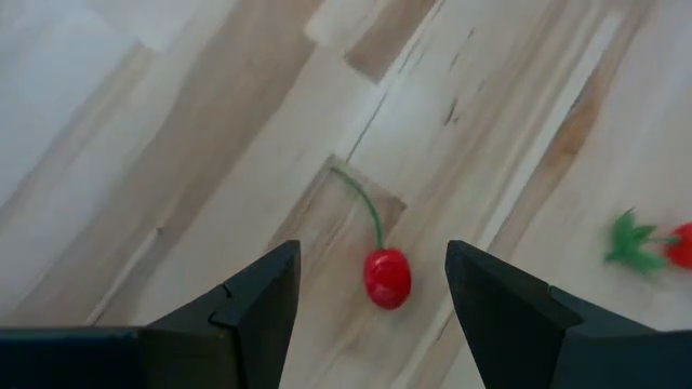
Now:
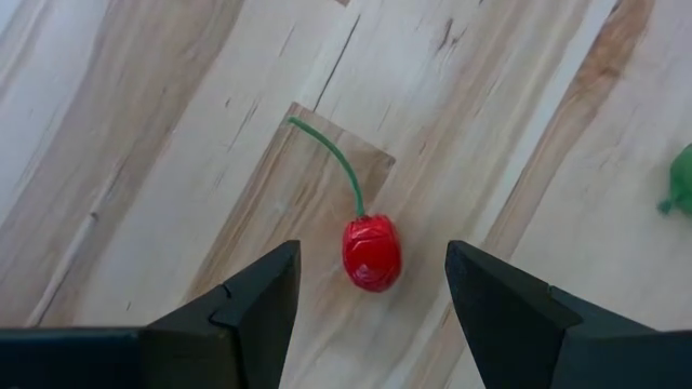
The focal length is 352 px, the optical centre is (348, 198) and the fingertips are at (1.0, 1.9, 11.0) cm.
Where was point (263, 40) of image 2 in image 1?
[312, 104]
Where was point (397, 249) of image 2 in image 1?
[408, 274]
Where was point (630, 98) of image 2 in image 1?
[584, 173]
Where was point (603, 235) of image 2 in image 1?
[563, 277]
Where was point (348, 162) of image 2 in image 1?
[371, 202]
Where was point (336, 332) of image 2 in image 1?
[351, 342]
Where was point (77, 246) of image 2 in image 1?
[141, 255]
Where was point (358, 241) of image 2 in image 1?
[376, 266]
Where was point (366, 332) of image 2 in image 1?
[375, 344]
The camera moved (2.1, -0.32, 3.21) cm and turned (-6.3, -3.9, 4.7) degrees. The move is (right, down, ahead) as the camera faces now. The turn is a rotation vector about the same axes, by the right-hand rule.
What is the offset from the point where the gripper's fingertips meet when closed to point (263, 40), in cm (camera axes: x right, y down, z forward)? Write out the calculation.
Match in image 1: (312, 104)
Lens distortion: small
Corrected for the turn = (312, 104) rotated by (6.3, 3.9, -4.7) degrees = (326, 64)
Disparity in x = 326 − 263 = 63 px
Pixels from centre = 326 − 348 = -22 px
Depth = (focal length × move right − pixels from centre × move ahead) ÷ disparity = (352 × 2.1 − (-22) × 3.21) ÷ 63 = (739.2 − (-70.62)) ÷ 63 = 809.82 ÷ 63 = 12.9 cm
Right of the camera = (x − centre x) × depth ÷ focal length = (263 − 348) × 12.9 ÷ 352 = -3.1 cm
Down from the camera = (y − centre y) × depth ÷ focal length = (40 − 198) × 12.9 ÷ 352 = -5.8 cm
From the fingertips = (right, down, depth) − fingertips = (-3.1, -5.8, 12.9) − (1.0, 1.9, 11.0) = (-4.1, -7.7, 1.9) cm
Between the fingers? no
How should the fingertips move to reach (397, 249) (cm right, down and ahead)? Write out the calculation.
Match in image 1: (408, 274)
Lens distortion: small
Corrected for the turn = (408, 274) rotated by (6.3, 3.9, -4.7) degrees = (436, 229)
Disparity in x = 436 − 397 = 39 px
Pixels from centre = 436 − 348 = 88 px
Depth = (focal length × move right − pixels from centre × move ahead) ÷ disparity = (352 × 2.1 − 88 × 3.21) ÷ 39 = (739.2 − 282.48) ÷ 39 = 456.72 ÷ 39 = 11.7 cm
Right of the camera = (x − centre x) × depth ÷ focal length = (397 − 348) × 11.7 ÷ 352 = 1.6 cm
Down from the camera = (y − centre y) × depth ÷ focal length = (249 − 198) × 11.7 ÷ 352 = 1.7 cm
From the fingertips = (right, down, depth) − fingertips = (1.6, 1.7, 11.7) − (1.0, 1.9, 11.0) = (0.6, -0.2, 0.7) cm
Between the fingers? maybe
